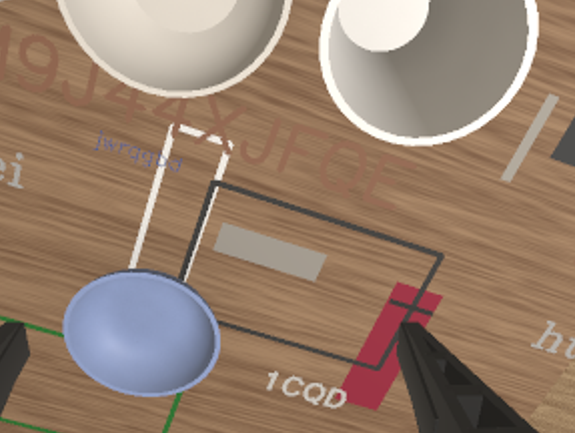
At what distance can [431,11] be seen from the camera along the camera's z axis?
25.4cm

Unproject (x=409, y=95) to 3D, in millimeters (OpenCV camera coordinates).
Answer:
(50, -50, 223)

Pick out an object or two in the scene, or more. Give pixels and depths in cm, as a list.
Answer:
- cup (427,37): 25.2 cm

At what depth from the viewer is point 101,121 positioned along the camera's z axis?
0.951ft

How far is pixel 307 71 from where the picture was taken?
277 mm

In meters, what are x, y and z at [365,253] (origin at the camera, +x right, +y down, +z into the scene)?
(0.046, 0.021, 0.330)

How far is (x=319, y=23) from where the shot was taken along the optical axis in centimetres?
26.5

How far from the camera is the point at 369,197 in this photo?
0.31 meters

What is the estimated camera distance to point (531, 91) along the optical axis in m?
0.28

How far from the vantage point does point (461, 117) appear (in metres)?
0.20

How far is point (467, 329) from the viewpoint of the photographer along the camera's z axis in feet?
1.17
